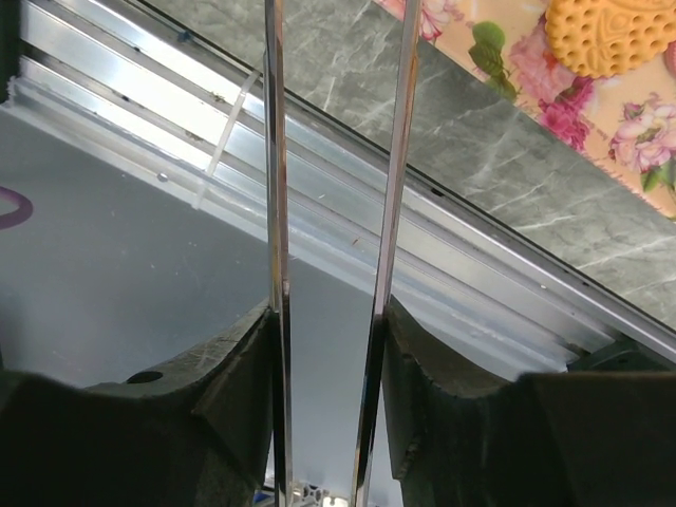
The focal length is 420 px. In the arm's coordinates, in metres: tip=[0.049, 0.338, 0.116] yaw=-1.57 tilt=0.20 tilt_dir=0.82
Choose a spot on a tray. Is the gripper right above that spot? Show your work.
Tray: at (634, 137)
Spot straight below the gripper: (365, 157)
Gap right in the picture ≈ 0.128 m
Gap up in the picture ≈ 0.022 m
Picture right, in the arm's axes = (cos(yaw), sin(yaw)) = (cos(-1.57), sin(-1.57)) = (0.001, -1.000)
Picture up, in the arm's axes = (-sin(yaw), cos(yaw)) = (1.000, 0.001)
Move = gap right * picture right + gap up * picture up = 0.128 * (0.001, -1.000) + 0.022 * (1.000, 0.001) = (0.022, -0.128) m
Target = tip + move = (0.049, 0.338) + (0.022, -0.128) = (0.071, 0.210) m
Length of the move = sqrt(0.022^2 + (-0.128)^2) = 0.130 m
Lined up (within 0.02 m)? 0.130 >= 0.02, so no
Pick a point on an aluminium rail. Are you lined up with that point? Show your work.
Aluminium rail: at (444, 264)
Spot straight below the gripper: (365, 157)
Gap right in the picture ≈ 0.054 m
Gap up in the picture ≈ -0.075 m
Picture right, in the arm's axes = (cos(yaw), sin(yaw)) = (cos(-1.57), sin(-1.57)) = (0.001, -1.000)
Picture up, in the arm's axes = (-sin(yaw), cos(yaw)) = (1.000, 0.001)
Move = gap right * picture right + gap up * picture up = 0.054 * (0.001, -1.000) + (-0.075) * (1.000, 0.001) = (-0.075, -0.054) m
Target = tip + move = (0.049, 0.338) + (-0.075, -0.054) = (-0.026, 0.284) m
Length of the move = sqrt((-0.075)^2 + (-0.054)^2) = 0.092 m
Lined up (within 0.02 m)? 0.092 >= 0.02, so no
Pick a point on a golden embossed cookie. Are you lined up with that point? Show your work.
Golden embossed cookie: at (611, 37)
Spot straight below the gripper: (365, 157)
Gap right in the picture ≈ 0.095 m
Gap up in the picture ≈ 0.068 m
Picture right, in the arm's axes = (cos(yaw), sin(yaw)) = (cos(-1.57), sin(-1.57)) = (0.001, -1.000)
Picture up, in the arm's axes = (-sin(yaw), cos(yaw)) = (1.000, 0.001)
Move = gap right * picture right + gap up * picture up = 0.095 * (0.001, -1.000) + 0.068 * (1.000, 0.001) = (0.068, -0.095) m
Target = tip + move = (0.049, 0.338) + (0.068, -0.095) = (0.117, 0.243) m
Length of the move = sqrt(0.068^2 + (-0.095)^2) = 0.117 m
Lined up (within 0.02 m)? 0.117 >= 0.02, so no
